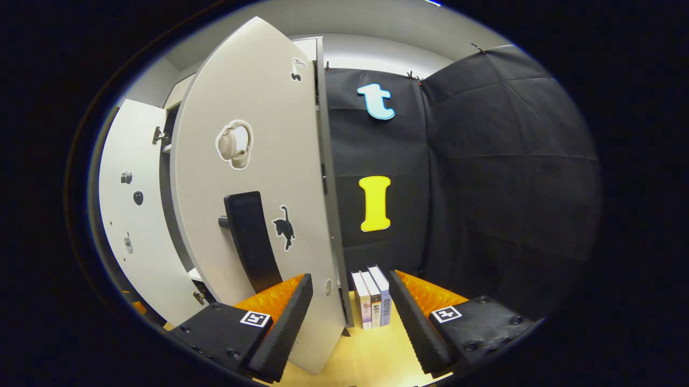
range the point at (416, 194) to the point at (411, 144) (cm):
32.2
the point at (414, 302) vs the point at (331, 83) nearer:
point at (414, 302)
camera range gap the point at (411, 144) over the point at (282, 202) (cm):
66.2
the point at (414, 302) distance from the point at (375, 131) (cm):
86.4
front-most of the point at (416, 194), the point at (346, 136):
point at (346, 136)
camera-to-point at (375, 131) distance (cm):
80.8
